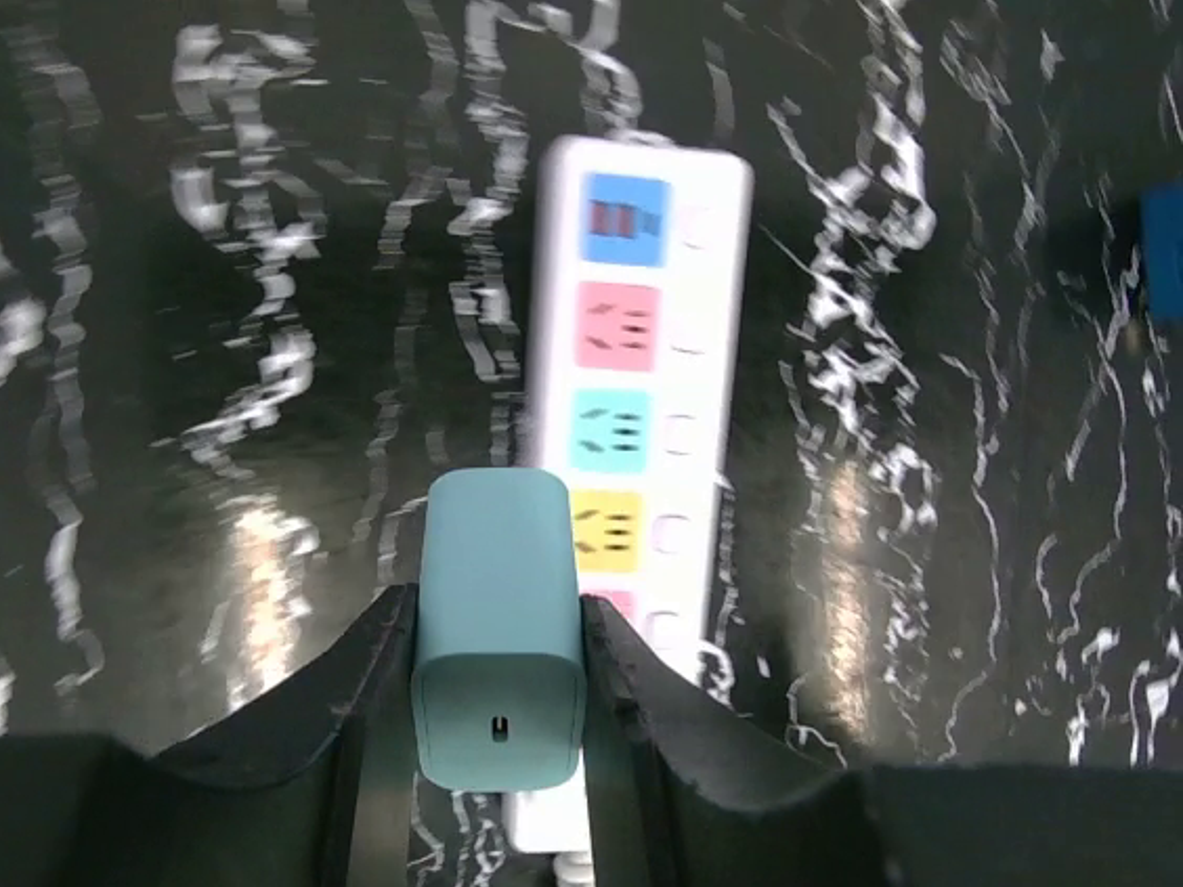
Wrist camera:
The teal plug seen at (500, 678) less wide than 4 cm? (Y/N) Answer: Y
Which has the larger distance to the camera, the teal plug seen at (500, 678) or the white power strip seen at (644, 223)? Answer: The white power strip
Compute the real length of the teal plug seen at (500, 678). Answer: 5.6 cm
